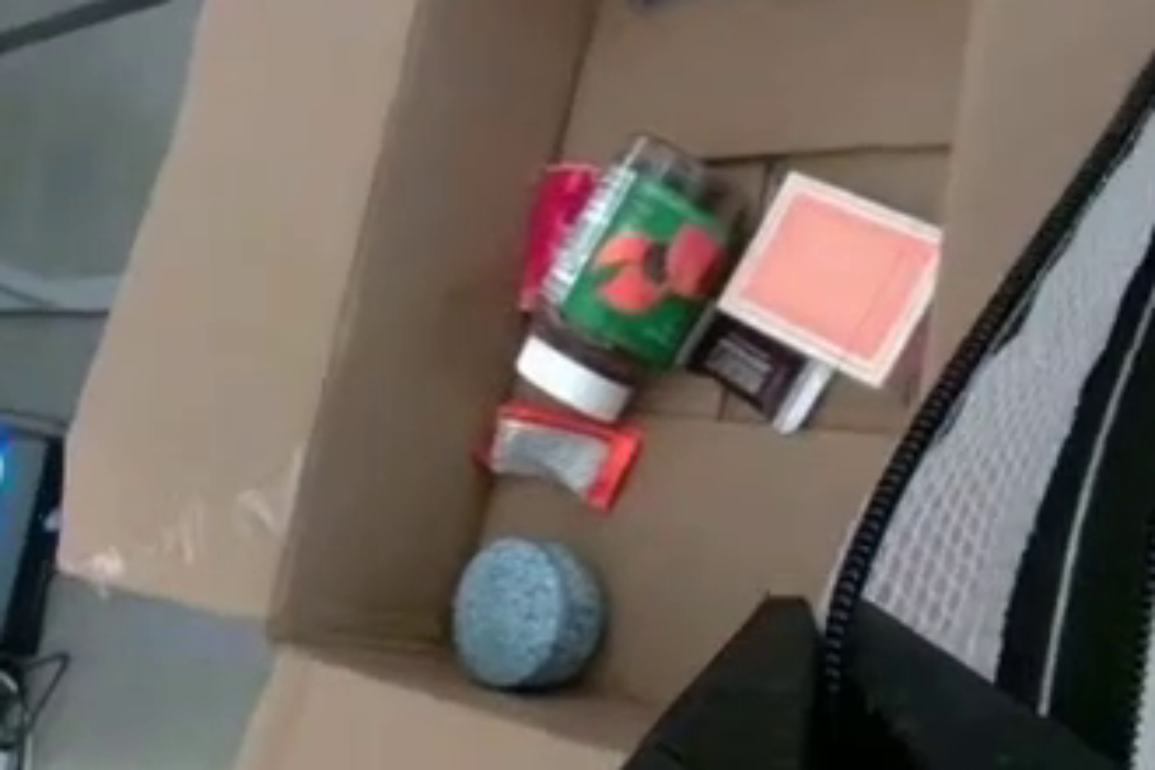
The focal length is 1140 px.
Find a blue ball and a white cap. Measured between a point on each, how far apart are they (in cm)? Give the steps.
Blue ball: pixel (530, 600), depth ≈ 47.5 cm
White cap: pixel (547, 365), depth ≈ 48.4 cm
Difference across the image ≈ 9.9 cm
Depth difference = 48.4 - 47.5 = 0.9 cm
Distance = √(difference across the image² + depth difference²) = √(9.9² + 0.9²) = 9.9 cm
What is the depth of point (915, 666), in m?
0.09
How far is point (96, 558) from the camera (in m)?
0.49
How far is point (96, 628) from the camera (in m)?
2.31
